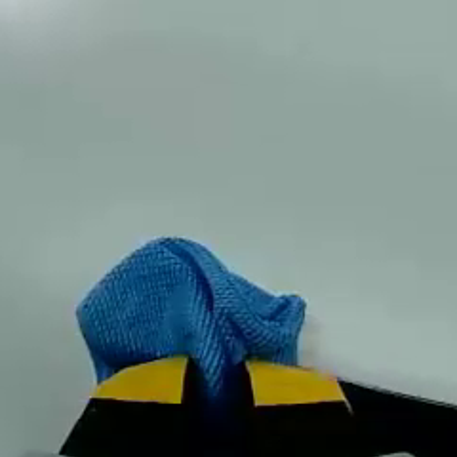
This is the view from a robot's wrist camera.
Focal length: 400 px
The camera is 14.6 cm above the table.
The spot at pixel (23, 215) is 0.0 cm above the table.
